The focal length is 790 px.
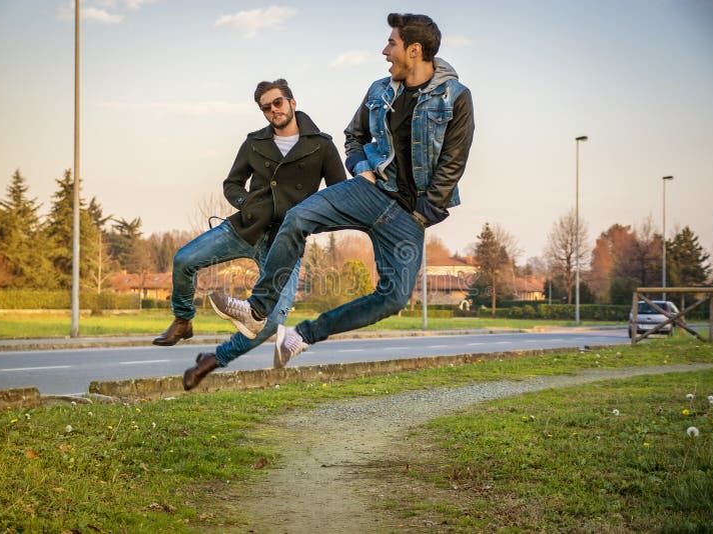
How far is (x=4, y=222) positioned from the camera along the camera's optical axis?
64532mm

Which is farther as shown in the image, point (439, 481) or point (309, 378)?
point (309, 378)

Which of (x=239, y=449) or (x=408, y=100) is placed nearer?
(x=408, y=100)

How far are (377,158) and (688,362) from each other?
24743mm

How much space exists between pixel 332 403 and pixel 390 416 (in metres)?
1.67

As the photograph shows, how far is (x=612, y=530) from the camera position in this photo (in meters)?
7.42

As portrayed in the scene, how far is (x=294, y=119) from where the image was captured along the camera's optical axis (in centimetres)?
294

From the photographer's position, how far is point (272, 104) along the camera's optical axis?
112 inches

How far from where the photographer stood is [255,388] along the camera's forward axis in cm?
1737

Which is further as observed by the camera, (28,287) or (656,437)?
(28,287)

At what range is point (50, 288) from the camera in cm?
6071

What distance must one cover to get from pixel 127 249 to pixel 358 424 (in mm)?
66444

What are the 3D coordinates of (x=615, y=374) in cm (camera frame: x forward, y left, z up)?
(2201, -716, -298)

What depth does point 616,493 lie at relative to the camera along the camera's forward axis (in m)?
8.66

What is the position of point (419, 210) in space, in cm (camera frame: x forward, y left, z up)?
(288, -23, 21)

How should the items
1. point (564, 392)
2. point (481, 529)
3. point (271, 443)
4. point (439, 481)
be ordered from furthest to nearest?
point (564, 392), point (271, 443), point (439, 481), point (481, 529)

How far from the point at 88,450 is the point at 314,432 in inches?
173

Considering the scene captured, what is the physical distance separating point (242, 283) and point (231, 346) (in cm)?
116

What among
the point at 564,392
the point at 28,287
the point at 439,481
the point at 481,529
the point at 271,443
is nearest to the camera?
the point at 481,529

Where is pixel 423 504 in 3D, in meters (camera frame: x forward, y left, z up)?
(9.05, -0.76, -2.72)

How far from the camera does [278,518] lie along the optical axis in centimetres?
860

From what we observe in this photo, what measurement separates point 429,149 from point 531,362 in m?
22.8

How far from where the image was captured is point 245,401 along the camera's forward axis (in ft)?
50.4
